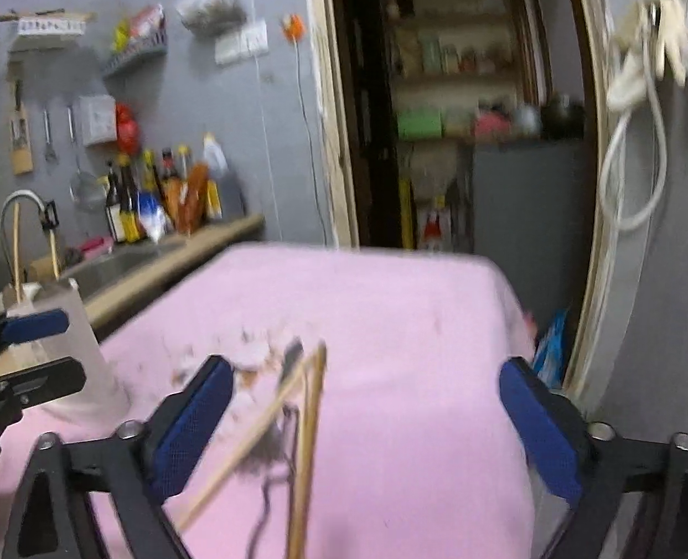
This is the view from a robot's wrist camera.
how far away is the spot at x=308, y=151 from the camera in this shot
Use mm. About 826 mm from the camera.
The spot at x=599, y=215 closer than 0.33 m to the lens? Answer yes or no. No
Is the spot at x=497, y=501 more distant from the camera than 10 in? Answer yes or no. No
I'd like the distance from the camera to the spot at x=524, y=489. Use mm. It's 161 mm away.
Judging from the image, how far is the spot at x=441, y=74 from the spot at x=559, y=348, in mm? Roughly 1601 mm.
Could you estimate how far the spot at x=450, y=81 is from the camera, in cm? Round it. Around 170 cm.
